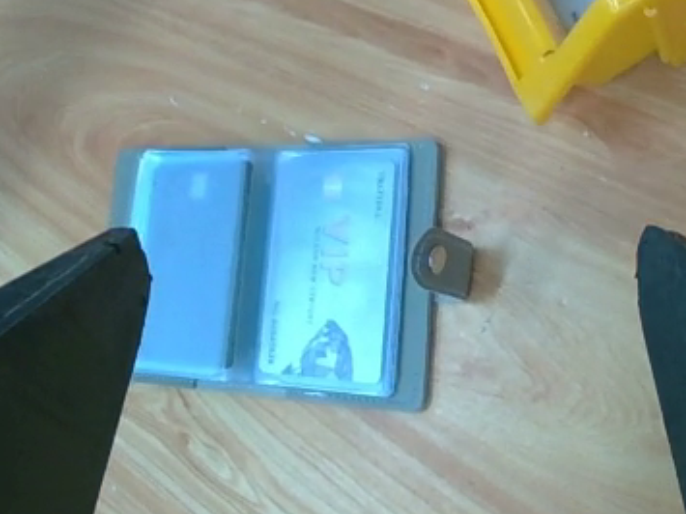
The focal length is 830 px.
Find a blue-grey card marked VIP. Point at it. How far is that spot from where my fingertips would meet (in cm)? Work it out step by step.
Where the fingertips would meet: pixel (356, 252), depth ≈ 14.9 cm
Blue-grey card marked VIP: pixel (327, 348), depth ≈ 32.1 cm
Forward = object depth − fingertip depth = 32.1 − 14.9 = 17.2 cm
Right of the fingertips ≈ -1.8 cm
Down from the fingertips ≈ 5.8 cm
Straight-line distance = √(forward² + right² + down²) = √(17.2² + (-1.8)² + 5.8²) = 18.2 cm
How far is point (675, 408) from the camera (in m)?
0.127
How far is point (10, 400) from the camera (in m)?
0.098
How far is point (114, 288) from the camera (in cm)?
13.3
